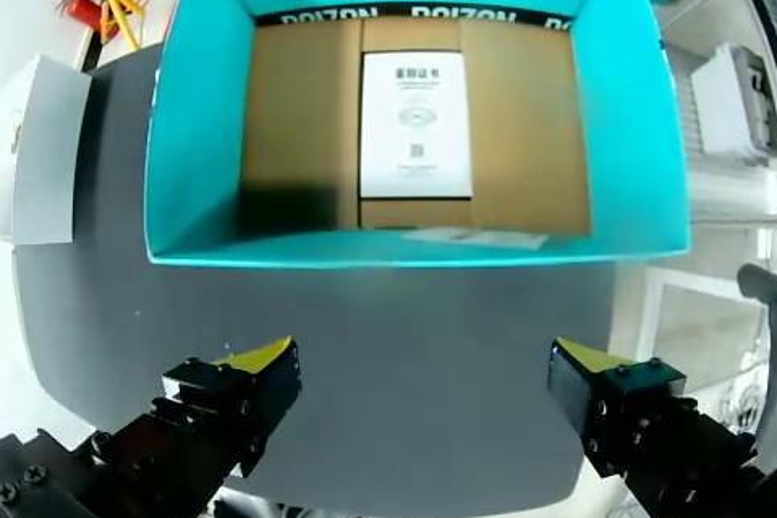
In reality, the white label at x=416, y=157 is 0.11 metres wide.
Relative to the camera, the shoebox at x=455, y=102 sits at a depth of 0.35 metres.
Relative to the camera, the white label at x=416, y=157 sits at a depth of 0.35 metres.
